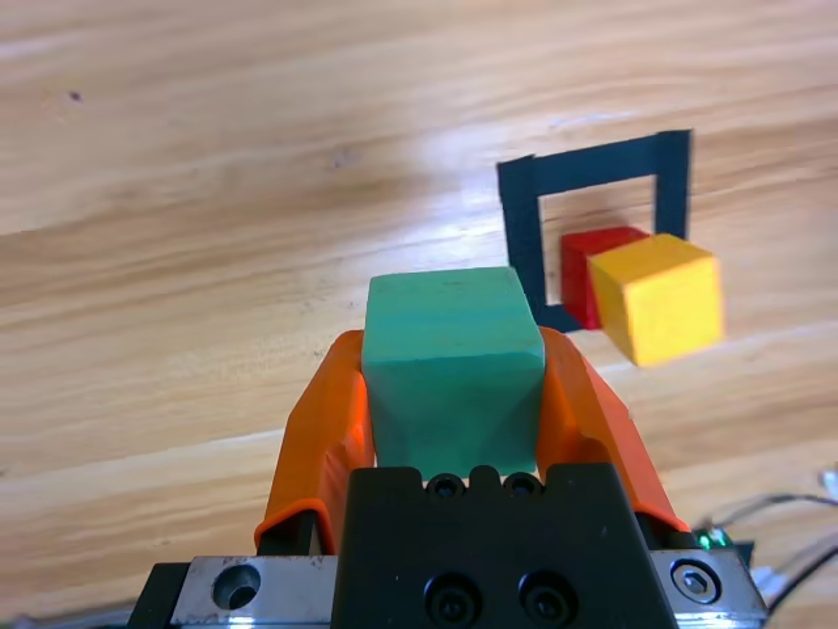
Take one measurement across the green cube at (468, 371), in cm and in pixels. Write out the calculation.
True size ≈ 3.9 cm
Edges: (365, 379), (543, 367)
Size in the image = √((543 - 365)² + (379 - 367)²) = 178 px
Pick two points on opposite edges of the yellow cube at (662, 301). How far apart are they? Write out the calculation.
True size ≈ 5.3 cm
Edges: (642, 241), (680, 355)
Size in the image = √((680 - 642)² + (355 - 241)²) = 120 px
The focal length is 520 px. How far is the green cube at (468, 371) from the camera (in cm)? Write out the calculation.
Distance = focal length · true size / size in the image = 520 · 3.9 / 178 = 11.4 cm
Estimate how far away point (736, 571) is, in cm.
7.0
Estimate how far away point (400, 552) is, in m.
0.066
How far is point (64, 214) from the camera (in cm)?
25.1
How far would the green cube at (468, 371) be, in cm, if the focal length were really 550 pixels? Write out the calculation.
Distance = focal length · true size / size in the image = 550 · 3.9 / 178 = 12.1 cm
